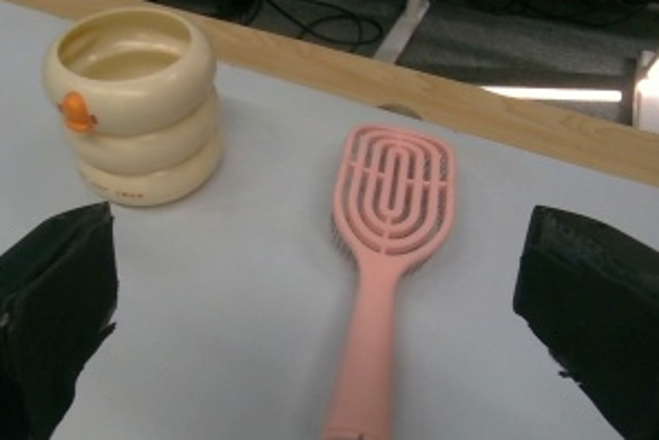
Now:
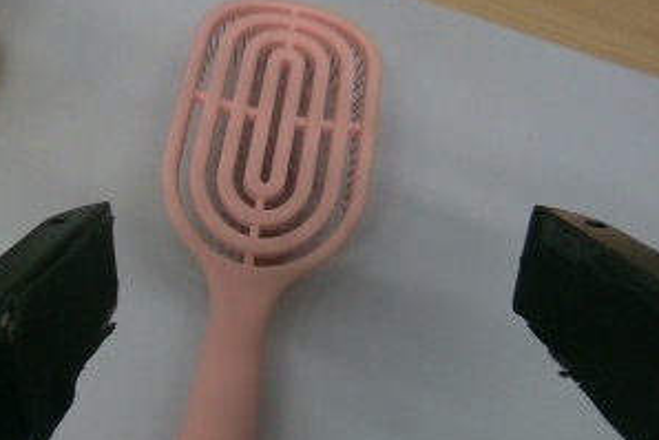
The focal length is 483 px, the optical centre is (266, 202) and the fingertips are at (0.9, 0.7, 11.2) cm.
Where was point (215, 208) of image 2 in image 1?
[363, 221]
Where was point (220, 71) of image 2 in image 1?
[362, 154]
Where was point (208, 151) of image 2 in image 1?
[358, 191]
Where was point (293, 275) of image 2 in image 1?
[408, 261]
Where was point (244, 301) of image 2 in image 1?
[381, 275]
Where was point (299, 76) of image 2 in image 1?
[407, 160]
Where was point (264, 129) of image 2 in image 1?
[389, 183]
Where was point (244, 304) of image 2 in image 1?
[381, 276]
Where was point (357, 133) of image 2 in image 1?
[444, 187]
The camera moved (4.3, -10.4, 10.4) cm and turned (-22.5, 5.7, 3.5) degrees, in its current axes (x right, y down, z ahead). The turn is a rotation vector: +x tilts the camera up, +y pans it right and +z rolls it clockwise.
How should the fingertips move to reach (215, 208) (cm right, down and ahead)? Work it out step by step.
Same point in image 1: (363, 221)
Lens distortion: small
Without the rotation = (363, 221) rotated by (22.5, -5.7, -3.5) degrees = (313, 20)
Shift in y = 20 - 208 = -188 px
Pixels from centre = 20 - 202 = -182 px
Depth = (focal length * move down - pixels from centre * move ahead) / shift = (483 * (-10.4) - (-182) * 10.4) / (-188) = (-5023.2 - (-1892.8)) / (-188) = -3130.4 / (-188) = 16.7 cm
Right of the camera = (x - centre x) * depth / focal length = (215 - 266) * 16.7 / 483 = -1.8 cm
Down from the camera = (y - centre y) * depth / focal length = (208 - 202) * 16.7 / 483 = 0.2 cm
From the fingertips = (right, down, depth) - fingertips = (-1.8, 0.2, 16.7) - (0.9, 0.7, 11.2) = (-2.7, -0.5, 5.5) cm
Between the fingers? no
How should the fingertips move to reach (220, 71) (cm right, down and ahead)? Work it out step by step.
Same point in image 1: (362, 154)
Lens distortion: small
Without the rotation = (362, 154) rotated by (22.5, -5.7, -3.5) degrees = (312, -60)
Shift in y = -60 - 71 = -131 px
Pixels from centre = -60 - 202 = -262 px
Depth = (focal length * move down - pixels from centre * move ahead) / shift = (483 * (-10.4) - (-262) * 10.4) / (-131) = (-5023.2 - (-2724.8)) / (-131) = -2298.4 / (-131) = 17.5 cm
Right of the camera = (x - centre x) * depth / focal length = (220 - 266) * 17.5 / 483 = -1.7 cm
Down from the camera = (y - centre y) * depth / focal length = (71 - 202) * 17.5 / 483 = -4.7 cm
From the fingertips = (right, down, depth) - fingertips = (-1.7, -4.7, 17.5) - (0.9, 0.7, 11.2) = (-2.6, -5.4, 6.3) cm
Between the fingers? no
